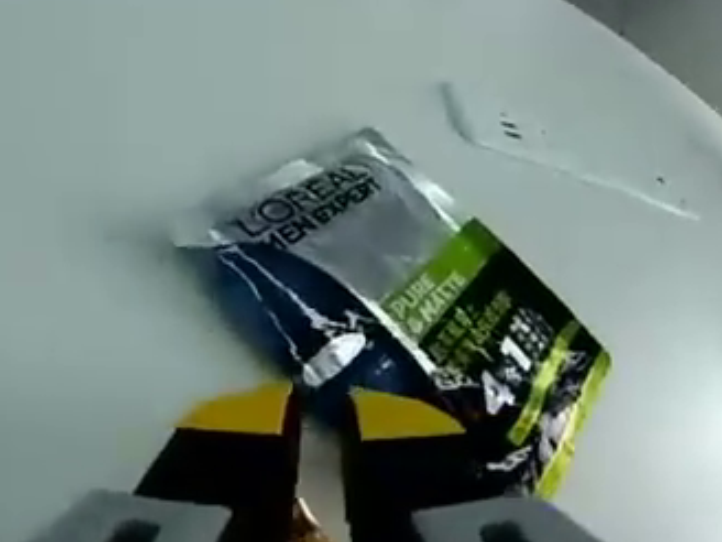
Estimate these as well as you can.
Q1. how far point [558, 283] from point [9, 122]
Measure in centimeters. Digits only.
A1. 23.6

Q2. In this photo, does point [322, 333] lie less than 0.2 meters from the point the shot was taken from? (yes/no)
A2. yes

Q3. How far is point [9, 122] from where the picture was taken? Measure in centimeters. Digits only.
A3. 12.6

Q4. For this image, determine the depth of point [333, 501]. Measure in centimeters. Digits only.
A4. 11.1

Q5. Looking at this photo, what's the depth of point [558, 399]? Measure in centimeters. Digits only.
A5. 15.9

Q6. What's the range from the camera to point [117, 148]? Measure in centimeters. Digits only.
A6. 14.2

